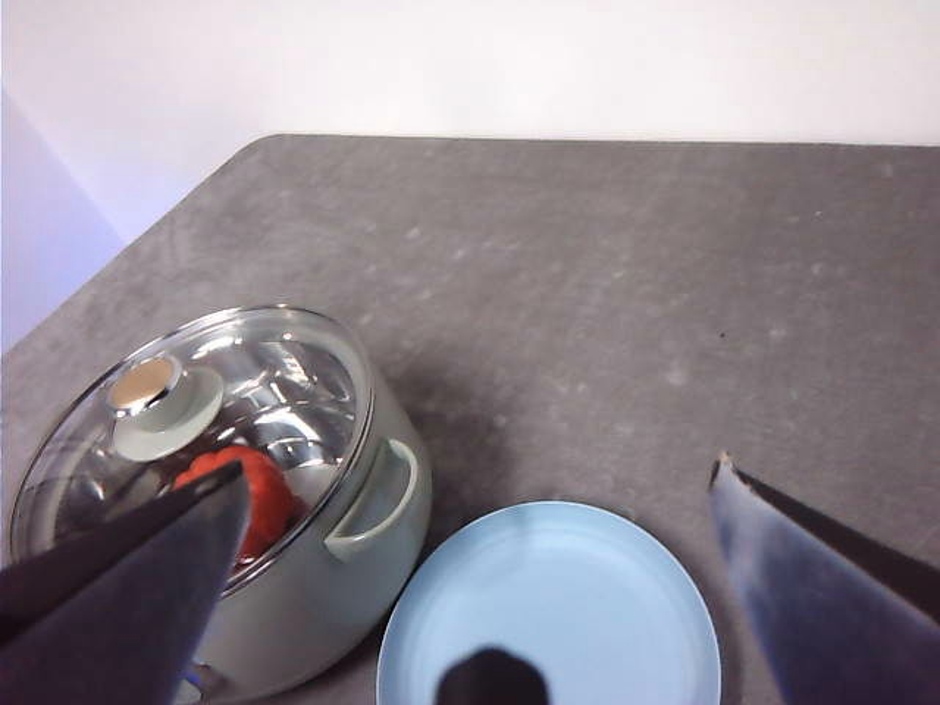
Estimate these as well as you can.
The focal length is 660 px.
Vertical misalignment, gripper frame, to the plate at (588,617): how much and which way in centimetres? 23.5 cm down
Looking at the image, how far left or right of the fingertips is the plate at (588,617) in centimetres? 6.7 cm right
Advance the TCP 16 cm along its approach direction: would it remain short of the plate at (588,617)? Answer yes or no. yes
